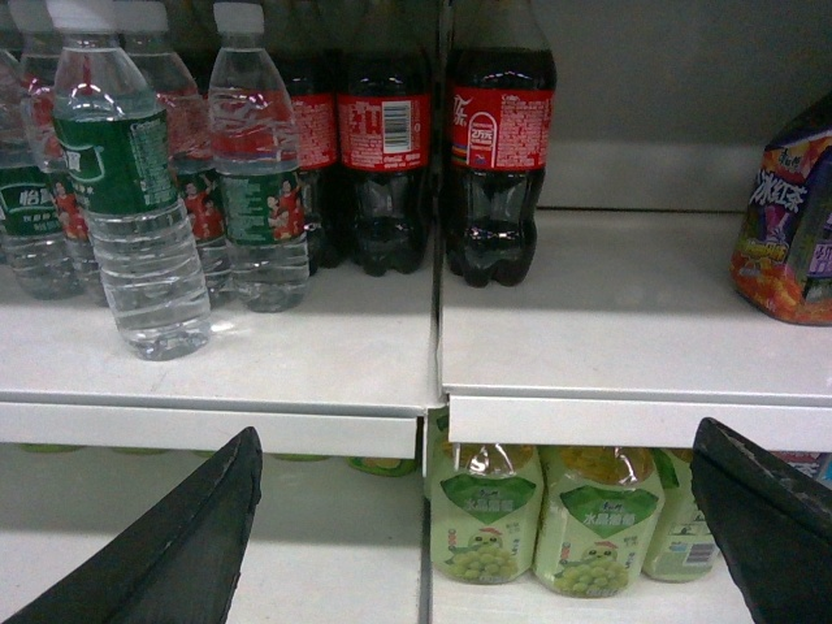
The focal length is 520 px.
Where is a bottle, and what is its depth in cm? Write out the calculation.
Location: (111, 129)
Edges: (76, 187), (167, 166)
Apparent span = sqrt((167 - 76)^2 + (187 - 166)^2) = 93 px
Real span ≈ 5.2 cm
Depth = focal length * real span / apparent span = 520 * 5.2 / 93 = 29.1 cm
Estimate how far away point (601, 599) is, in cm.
47.7
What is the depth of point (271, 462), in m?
0.64
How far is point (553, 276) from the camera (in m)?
0.49
